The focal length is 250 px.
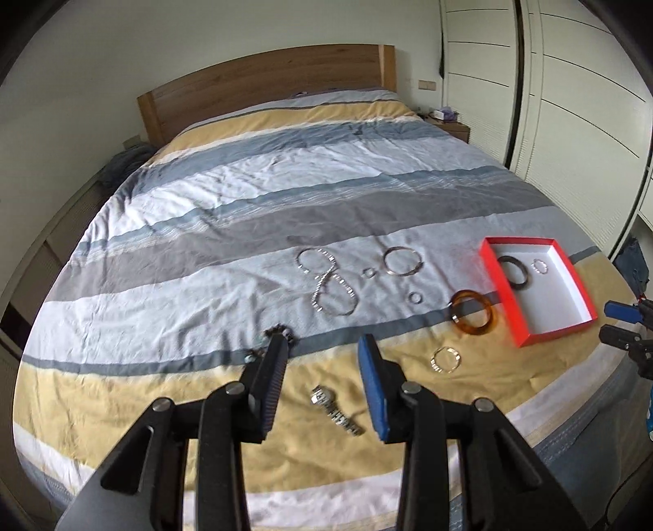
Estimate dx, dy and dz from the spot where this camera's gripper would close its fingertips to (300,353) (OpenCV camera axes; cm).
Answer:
(-2.9, 6.6, 18.1)

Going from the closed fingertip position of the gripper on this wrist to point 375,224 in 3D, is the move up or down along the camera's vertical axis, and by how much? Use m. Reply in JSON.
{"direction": "up", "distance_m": 0.133}

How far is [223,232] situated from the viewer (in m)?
0.51

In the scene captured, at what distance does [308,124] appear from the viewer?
3.613 ft

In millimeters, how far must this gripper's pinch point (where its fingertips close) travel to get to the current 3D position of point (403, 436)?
74

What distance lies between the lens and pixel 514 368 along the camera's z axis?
253 mm

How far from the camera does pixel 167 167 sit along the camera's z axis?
96.9 centimetres

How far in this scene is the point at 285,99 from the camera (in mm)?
1231

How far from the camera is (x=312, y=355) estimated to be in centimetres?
30.7

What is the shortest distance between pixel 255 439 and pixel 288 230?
44.5 cm

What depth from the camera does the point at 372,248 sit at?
434 millimetres

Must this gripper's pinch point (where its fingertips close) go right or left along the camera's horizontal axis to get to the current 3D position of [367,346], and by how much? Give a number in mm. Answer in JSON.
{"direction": "right", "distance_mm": 20}

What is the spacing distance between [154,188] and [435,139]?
117.8cm

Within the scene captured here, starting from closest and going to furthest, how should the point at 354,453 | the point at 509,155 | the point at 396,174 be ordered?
1. the point at 354,453
2. the point at 396,174
3. the point at 509,155

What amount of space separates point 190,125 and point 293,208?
4.242 feet

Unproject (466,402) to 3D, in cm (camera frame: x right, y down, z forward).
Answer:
(17.1, 15.1, 23.6)

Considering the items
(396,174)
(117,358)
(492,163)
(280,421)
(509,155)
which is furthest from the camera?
(509,155)

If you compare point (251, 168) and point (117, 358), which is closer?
point (117, 358)

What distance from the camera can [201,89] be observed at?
119.3cm

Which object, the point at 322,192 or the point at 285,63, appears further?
the point at 285,63

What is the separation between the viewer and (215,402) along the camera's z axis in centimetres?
6.6

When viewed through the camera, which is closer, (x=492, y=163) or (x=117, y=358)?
(x=117, y=358)

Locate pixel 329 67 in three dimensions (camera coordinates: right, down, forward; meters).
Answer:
(0.048, -1.412, 1.273)

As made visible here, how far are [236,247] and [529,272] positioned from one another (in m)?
0.57

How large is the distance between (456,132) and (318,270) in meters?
1.78

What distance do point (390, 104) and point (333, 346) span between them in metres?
1.47

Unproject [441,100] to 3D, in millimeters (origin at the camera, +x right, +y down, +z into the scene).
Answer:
(1015, -1489, 1581)
